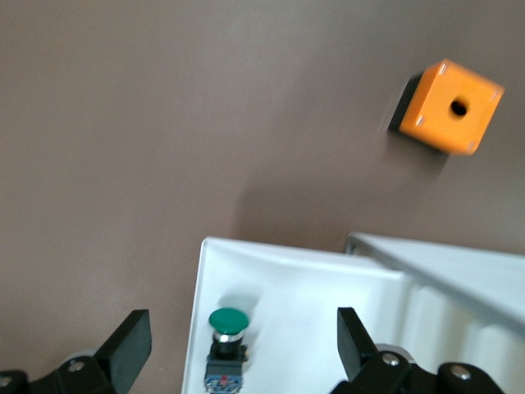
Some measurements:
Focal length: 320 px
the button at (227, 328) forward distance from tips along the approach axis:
11.4 cm
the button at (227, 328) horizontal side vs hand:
Left
